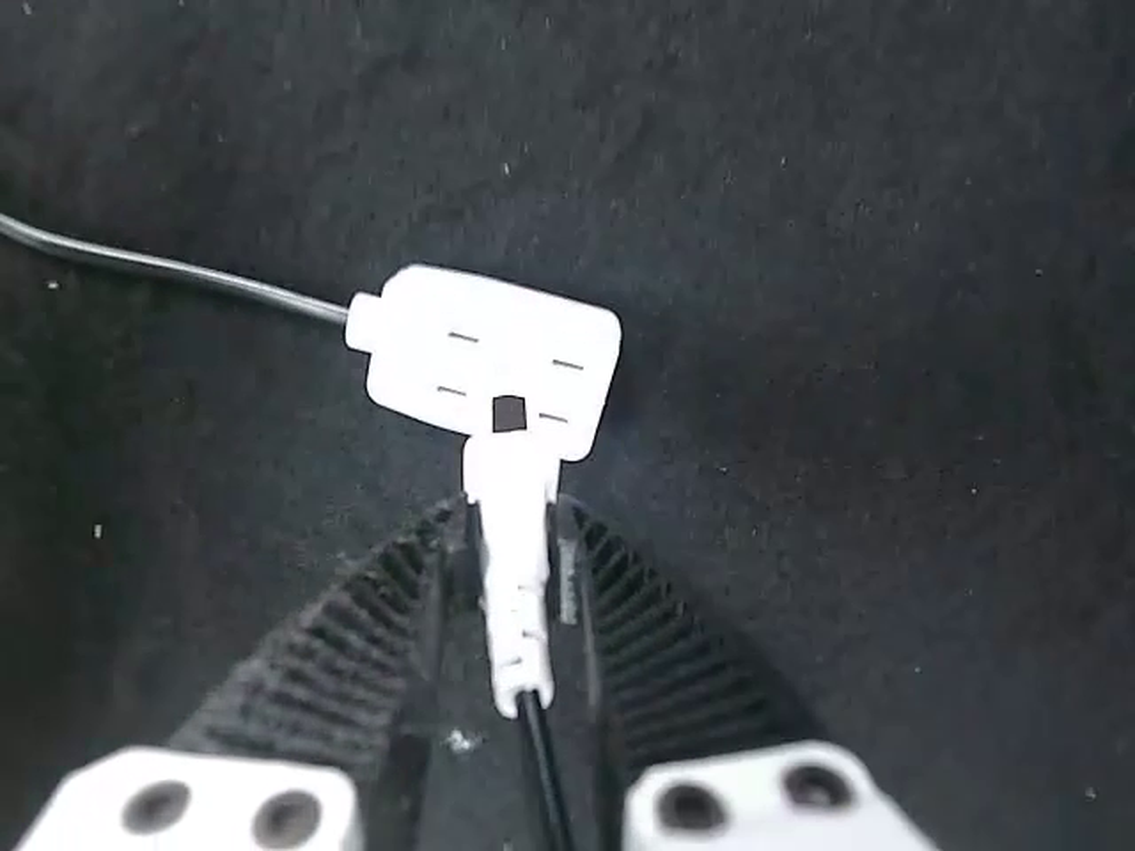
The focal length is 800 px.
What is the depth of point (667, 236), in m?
0.174
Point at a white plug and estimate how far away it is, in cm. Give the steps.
Position in the image: (454, 341)
Edges: (347, 320), (608, 391)
Size in pixels = sqrt((608 - 347)^2 + (391 - 320)^2) = 270 px
Physical size ≈ 5.6 cm
Depth = focal length * physical size / size in pixels = 800 * 5.6 / 270 = 16.6 cm
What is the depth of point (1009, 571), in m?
0.192
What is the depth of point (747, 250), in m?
0.174
